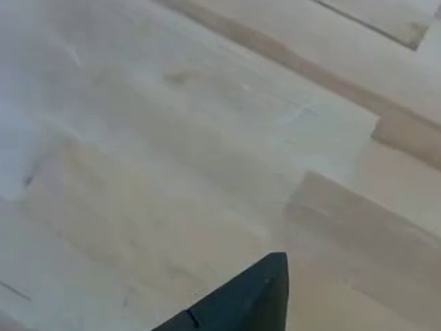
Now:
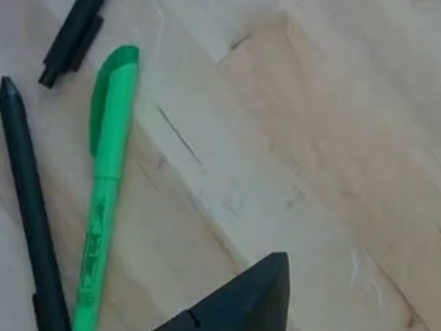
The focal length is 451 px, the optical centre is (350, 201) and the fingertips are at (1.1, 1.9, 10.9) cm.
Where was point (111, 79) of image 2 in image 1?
out of view
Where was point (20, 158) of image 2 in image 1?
out of view
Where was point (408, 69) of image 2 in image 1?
[192, 145]
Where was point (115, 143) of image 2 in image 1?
out of view
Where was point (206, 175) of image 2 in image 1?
[38, 308]
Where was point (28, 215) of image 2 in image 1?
out of view
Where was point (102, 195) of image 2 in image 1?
out of view
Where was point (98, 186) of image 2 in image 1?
out of view
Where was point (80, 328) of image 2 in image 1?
out of view
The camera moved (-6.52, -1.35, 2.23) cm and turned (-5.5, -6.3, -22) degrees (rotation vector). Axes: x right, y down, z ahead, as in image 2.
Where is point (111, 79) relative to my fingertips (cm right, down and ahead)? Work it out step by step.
In image 1: out of view, so can't triangulate
Depth ~ 21.1 cm
Right of the camera ~ -11.3 cm
Down from the camera ~ -5.8 cm
From the fingertips = (right, down, depth) - fingertips = (-11.3, -5.8, 21.1) - (1.1, 1.9, 10.9) = (-12.4, -7.7, 10.2) cm
If I closed now, would that point be between the fingertips? no
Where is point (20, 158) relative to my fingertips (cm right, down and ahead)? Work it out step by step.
In image 1: out of view, so can't triangulate
Depth ~ 21.0 cm
Right of the camera ~ -15.6 cm
Down from the camera ~ -2.0 cm
From the fingertips = (right, down, depth) - fingertips = (-15.6, -2.0, 21.0) - (1.1, 1.9, 10.9) = (-16.7, -3.9, 10.1) cm
If I closed now, would that point be between the fingertips? no
